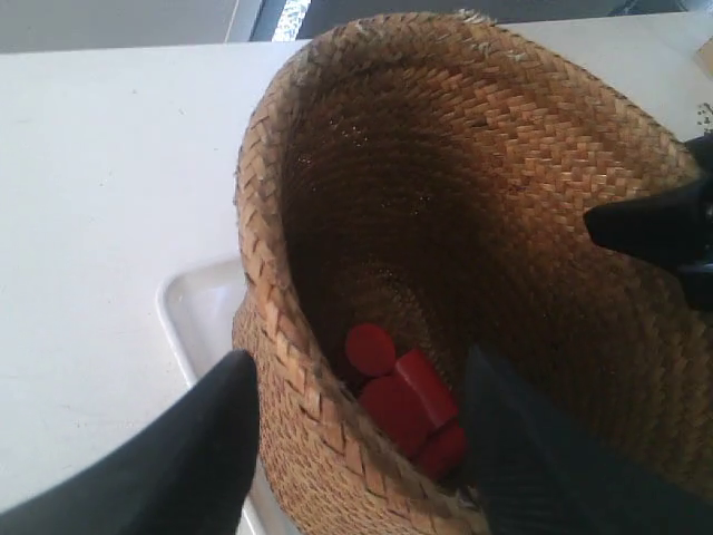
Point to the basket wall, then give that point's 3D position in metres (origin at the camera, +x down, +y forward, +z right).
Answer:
(324, 436), at (0.055, 0.156, -0.008)

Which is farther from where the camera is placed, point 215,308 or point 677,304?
point 215,308

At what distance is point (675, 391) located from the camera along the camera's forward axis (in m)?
0.290

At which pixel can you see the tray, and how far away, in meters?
(195, 318), 0.415 meters

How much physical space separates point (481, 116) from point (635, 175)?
0.092 metres

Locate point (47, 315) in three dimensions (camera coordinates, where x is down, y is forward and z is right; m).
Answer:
(0.050, 0.376, -0.209)

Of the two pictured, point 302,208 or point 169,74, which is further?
point 169,74

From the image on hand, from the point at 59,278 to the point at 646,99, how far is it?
3.262ft

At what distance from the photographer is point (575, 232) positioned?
345 millimetres

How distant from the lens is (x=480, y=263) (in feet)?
1.322

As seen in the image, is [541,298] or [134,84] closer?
[541,298]

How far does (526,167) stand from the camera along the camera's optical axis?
0.347 meters

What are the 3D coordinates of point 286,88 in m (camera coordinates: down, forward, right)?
(-0.060, 0.215, -0.026)

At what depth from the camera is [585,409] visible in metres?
0.334

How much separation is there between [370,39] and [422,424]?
0.246 m

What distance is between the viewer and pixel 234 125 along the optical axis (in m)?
0.559

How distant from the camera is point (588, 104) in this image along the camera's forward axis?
1.010 ft

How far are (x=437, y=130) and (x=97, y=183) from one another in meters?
0.288

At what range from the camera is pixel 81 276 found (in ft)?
1.319
